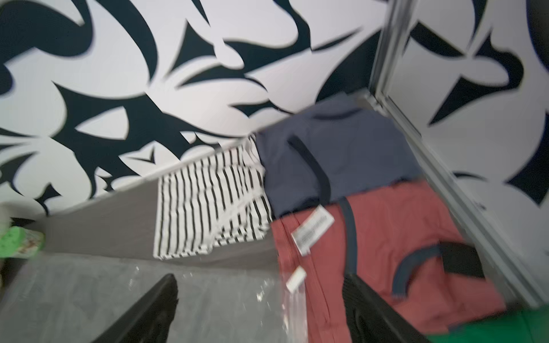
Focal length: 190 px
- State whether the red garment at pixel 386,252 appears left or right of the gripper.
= right
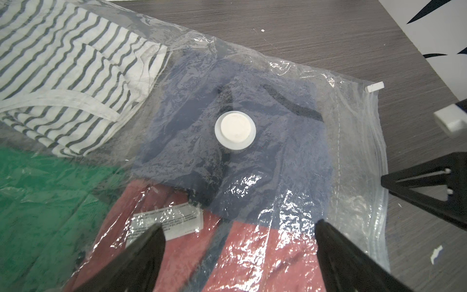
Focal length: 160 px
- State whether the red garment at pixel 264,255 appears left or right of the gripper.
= right
